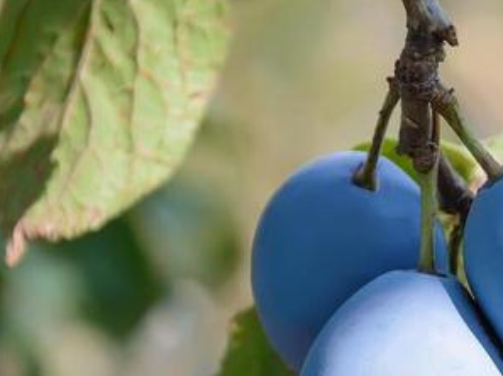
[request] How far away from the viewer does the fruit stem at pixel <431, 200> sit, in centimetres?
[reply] Its depth is about 29.6 cm.
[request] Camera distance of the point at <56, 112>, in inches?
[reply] The point at <56, 112> sits about 13.3 in away.
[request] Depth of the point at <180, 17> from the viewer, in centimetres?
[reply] The depth is 33.8 cm.
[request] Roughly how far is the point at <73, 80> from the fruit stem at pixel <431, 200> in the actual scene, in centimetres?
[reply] Straight line: 6.9 cm.
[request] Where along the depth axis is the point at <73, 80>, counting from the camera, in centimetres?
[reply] Roughly 34.0 cm.
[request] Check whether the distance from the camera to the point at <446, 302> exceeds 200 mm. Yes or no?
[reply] Yes
